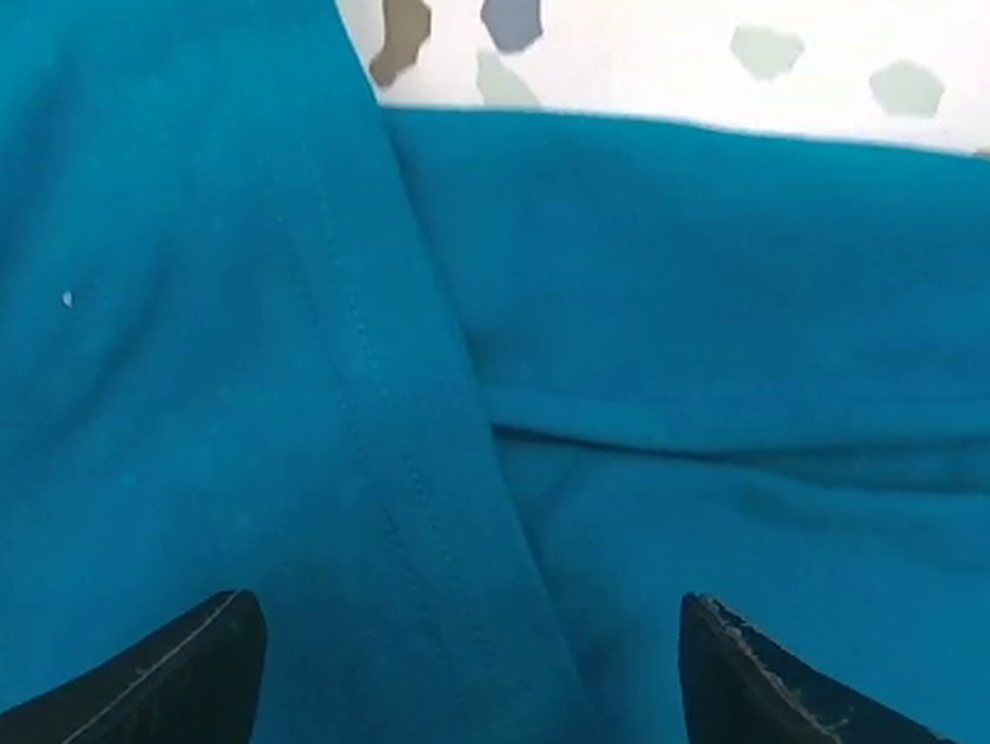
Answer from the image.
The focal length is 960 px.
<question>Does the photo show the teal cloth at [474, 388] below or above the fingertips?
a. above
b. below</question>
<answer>a. above</answer>
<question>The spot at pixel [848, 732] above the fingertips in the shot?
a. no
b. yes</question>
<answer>a. no</answer>
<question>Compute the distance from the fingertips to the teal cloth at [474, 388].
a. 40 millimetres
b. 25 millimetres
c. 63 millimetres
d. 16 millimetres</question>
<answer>a. 40 millimetres</answer>
